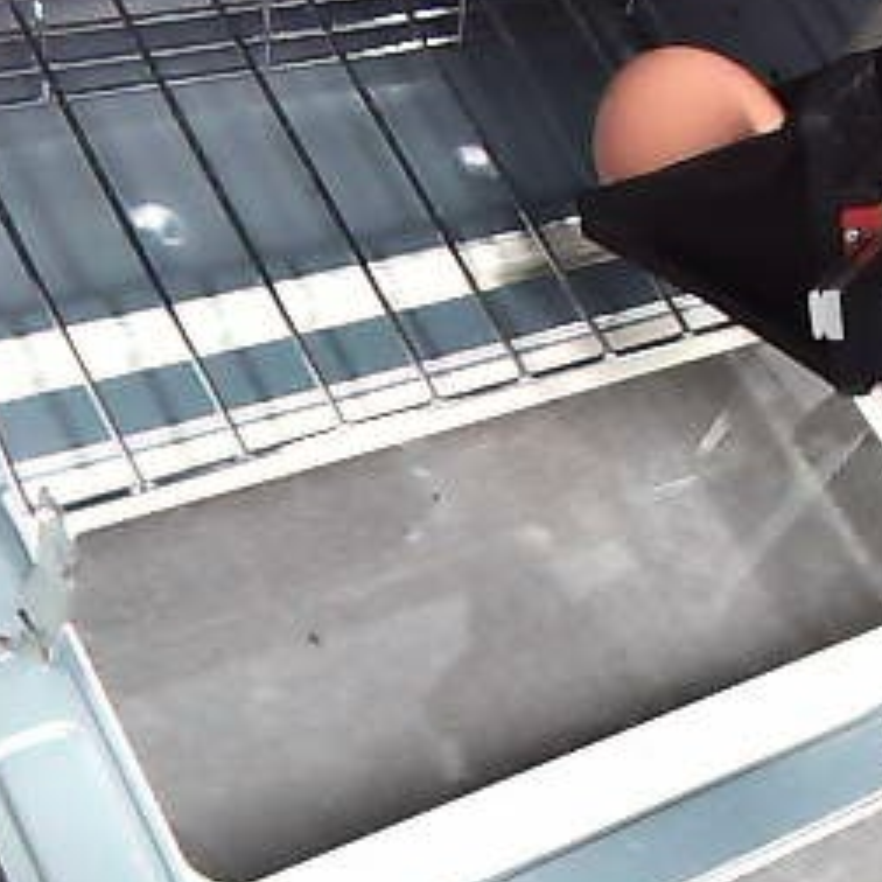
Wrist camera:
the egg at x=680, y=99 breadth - 4.1 centimeters
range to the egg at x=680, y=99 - 37.9 centimeters
